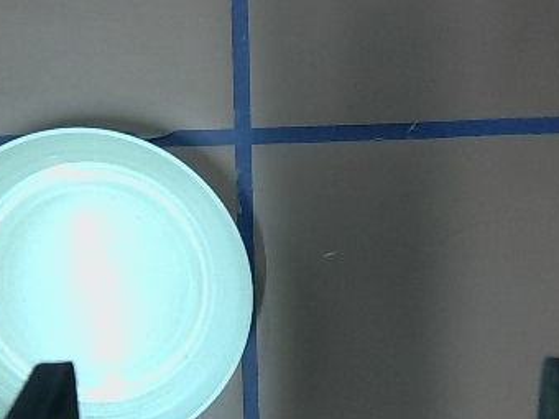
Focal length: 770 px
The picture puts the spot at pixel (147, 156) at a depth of 43.2 cm.
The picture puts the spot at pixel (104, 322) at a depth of 46.7 cm.
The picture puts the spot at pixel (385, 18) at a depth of 44.1 cm.
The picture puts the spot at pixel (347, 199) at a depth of 46.1 cm.
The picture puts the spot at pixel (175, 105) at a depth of 44.8 cm.
